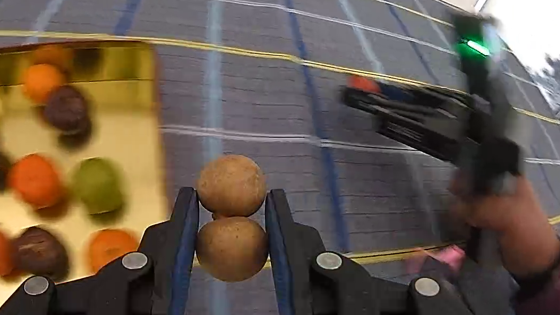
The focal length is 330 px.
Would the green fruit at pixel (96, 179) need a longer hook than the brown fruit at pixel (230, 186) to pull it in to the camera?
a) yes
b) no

a

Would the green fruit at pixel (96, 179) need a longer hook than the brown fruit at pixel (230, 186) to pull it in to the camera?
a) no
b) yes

b

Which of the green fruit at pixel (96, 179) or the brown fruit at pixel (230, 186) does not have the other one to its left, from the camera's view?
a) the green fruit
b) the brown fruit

a

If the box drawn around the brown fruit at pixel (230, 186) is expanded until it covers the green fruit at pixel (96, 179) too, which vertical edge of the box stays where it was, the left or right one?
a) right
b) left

a

